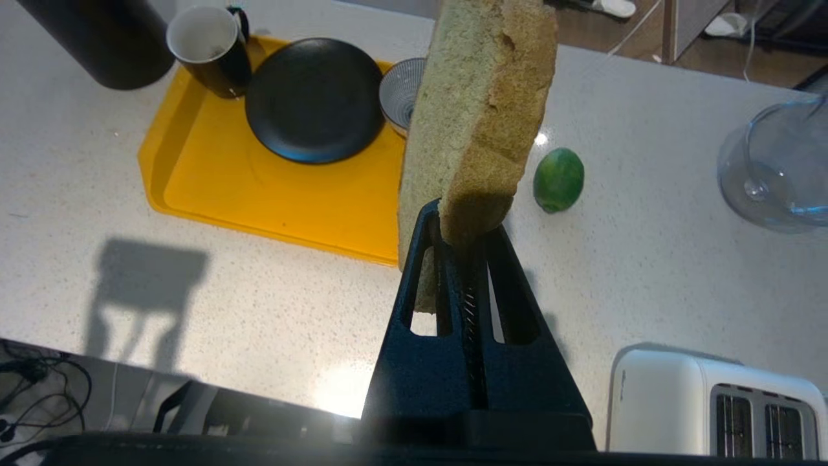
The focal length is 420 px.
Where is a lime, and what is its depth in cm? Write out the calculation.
Location: (559, 172)
Edges: (537, 202), (579, 159)
Apparent span = sqrt((579 - 537)^2 + (202 - 159)^2) = 60 px
True span ≈ 7.6 cm
Depth = focal length * true span / apparent span = 420 * 7.6 / 60 = 53.2 cm
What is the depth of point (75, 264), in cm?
54.1
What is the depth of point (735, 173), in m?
0.57
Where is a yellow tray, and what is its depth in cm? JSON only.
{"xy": [220, 182], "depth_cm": 57.8}
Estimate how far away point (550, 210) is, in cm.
56.2
